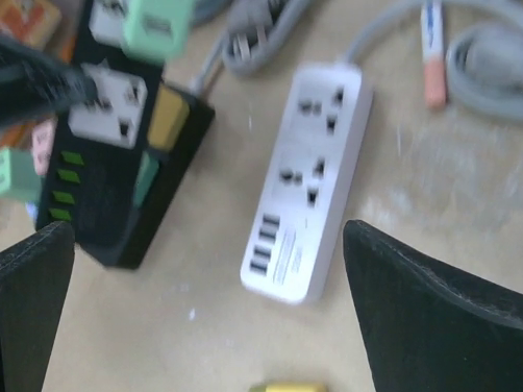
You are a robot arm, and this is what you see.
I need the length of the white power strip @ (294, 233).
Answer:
Best guess, 16.0 cm.
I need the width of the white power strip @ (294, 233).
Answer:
Close to 5.5 cm.
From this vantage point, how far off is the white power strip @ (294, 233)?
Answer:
It's 29.3 cm away.
